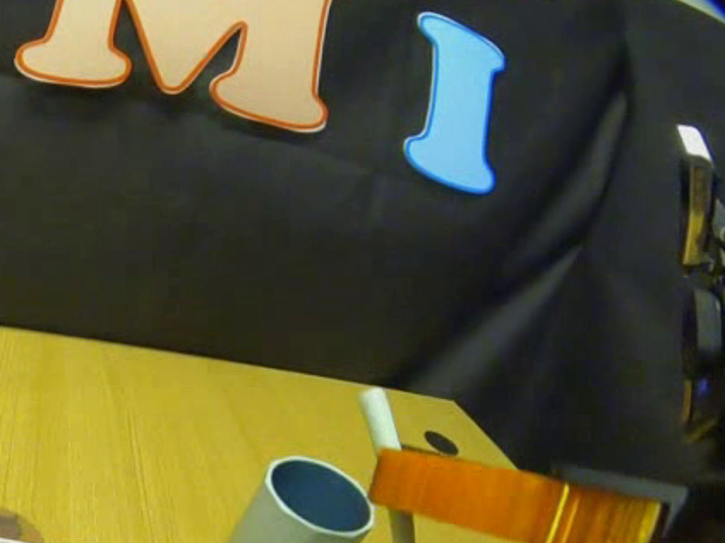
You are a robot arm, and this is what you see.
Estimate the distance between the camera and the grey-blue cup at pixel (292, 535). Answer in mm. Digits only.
288

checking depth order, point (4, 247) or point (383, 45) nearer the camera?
point (4, 247)

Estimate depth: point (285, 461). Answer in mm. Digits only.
333

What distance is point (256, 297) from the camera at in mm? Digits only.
689

